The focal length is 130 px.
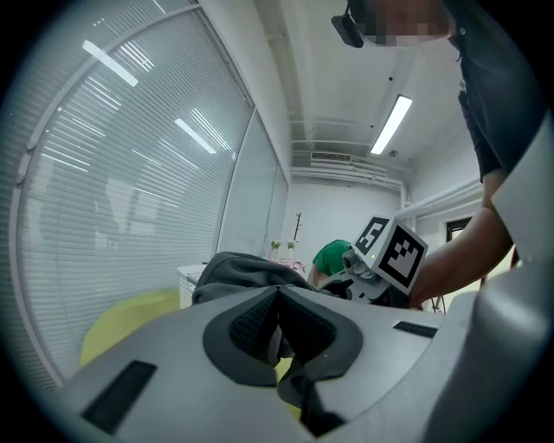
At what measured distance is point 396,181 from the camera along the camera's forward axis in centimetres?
229.4

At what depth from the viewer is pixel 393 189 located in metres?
2.525

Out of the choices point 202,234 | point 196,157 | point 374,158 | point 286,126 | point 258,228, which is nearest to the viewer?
point 196,157

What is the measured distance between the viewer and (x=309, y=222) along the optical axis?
2.923 meters

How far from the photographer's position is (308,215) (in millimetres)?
2956

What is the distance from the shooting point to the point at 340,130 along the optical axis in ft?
7.004

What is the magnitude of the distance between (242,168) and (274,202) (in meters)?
1.080

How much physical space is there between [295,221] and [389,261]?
287.0 centimetres

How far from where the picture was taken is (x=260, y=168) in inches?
57.65

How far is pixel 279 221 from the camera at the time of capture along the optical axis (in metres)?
2.582

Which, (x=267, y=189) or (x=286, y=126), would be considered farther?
(x=286, y=126)

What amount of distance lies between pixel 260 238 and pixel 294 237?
4.118 ft

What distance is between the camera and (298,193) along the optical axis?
121.52 inches

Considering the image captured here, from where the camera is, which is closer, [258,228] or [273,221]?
[258,228]

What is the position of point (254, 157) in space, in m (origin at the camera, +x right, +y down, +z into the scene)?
(-0.238, -0.703, 1.302)

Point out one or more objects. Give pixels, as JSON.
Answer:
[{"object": "cloth", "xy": [247, 267]}]

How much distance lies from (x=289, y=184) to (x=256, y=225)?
1.761 metres

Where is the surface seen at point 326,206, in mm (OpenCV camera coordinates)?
(1167, -383, 2953)
